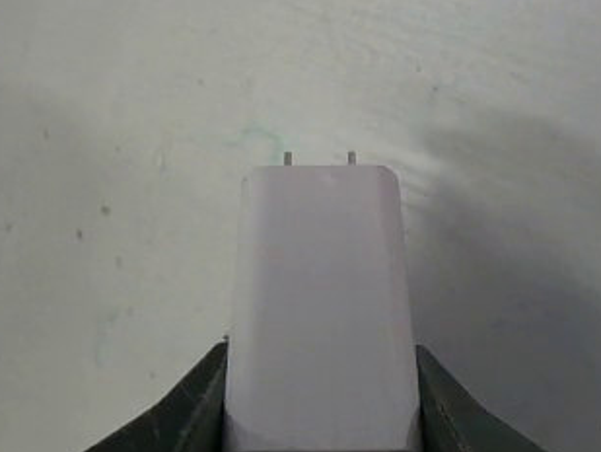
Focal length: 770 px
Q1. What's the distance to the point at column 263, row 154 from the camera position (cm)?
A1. 19.8

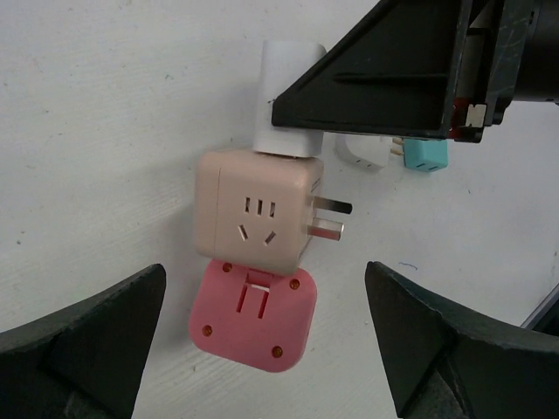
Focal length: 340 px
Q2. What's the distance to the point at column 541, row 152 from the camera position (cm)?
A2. 48.0

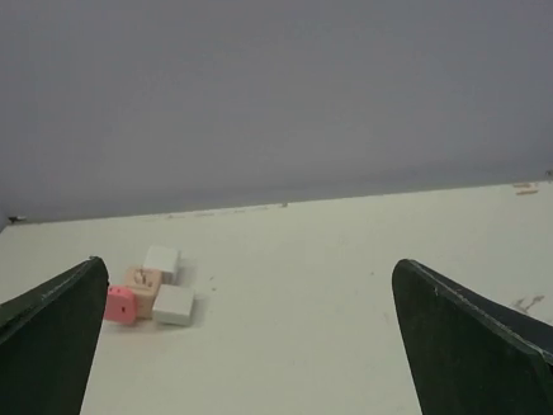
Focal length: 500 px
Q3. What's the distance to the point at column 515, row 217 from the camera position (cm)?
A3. 76.9

